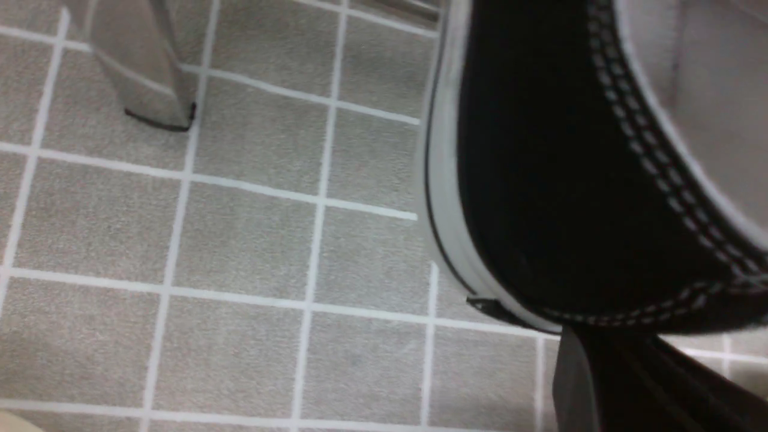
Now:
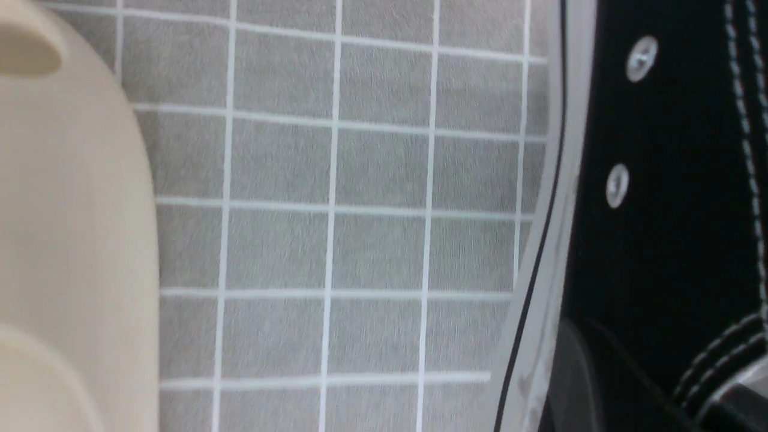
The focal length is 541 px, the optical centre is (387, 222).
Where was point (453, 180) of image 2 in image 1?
out of view
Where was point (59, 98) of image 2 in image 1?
out of view
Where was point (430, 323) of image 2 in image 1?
out of view
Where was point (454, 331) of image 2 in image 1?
out of view
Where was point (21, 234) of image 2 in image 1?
out of view
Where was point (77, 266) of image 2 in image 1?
out of view
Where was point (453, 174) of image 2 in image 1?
out of view
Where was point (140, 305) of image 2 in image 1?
out of view
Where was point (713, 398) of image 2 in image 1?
on the gripper
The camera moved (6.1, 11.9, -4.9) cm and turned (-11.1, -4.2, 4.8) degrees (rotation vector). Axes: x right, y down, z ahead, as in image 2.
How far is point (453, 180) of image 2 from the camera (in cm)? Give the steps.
Match in image 1: out of view, so can't triangulate
Depth by eye ≈ 27.4 cm
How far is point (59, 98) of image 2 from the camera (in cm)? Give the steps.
Match in image 1: out of view, so can't triangulate
Depth by eye ≈ 19.8 cm
